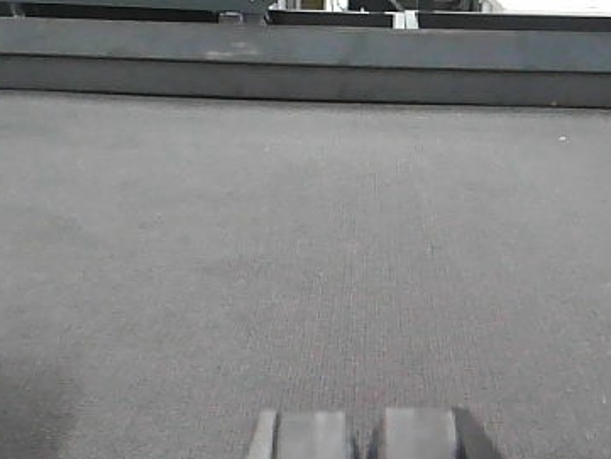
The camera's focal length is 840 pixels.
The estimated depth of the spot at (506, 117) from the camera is 909 mm.
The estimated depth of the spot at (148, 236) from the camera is 596 mm.
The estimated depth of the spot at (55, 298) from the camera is 504 mm.
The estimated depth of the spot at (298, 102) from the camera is 965 mm.
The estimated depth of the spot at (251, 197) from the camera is 670 mm.
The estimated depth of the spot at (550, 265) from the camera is 549 mm.
